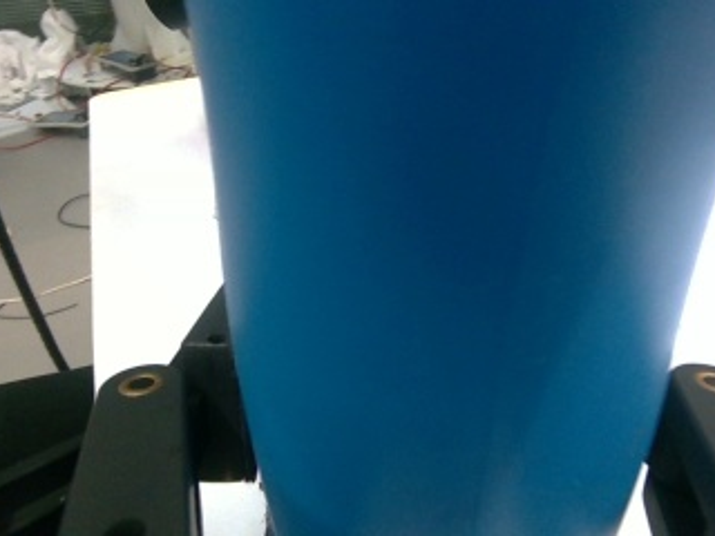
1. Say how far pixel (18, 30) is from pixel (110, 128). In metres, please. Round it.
3.09 m
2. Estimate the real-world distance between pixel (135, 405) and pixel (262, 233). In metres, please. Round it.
0.04 m
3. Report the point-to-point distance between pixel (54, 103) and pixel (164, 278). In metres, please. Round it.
3.04 m
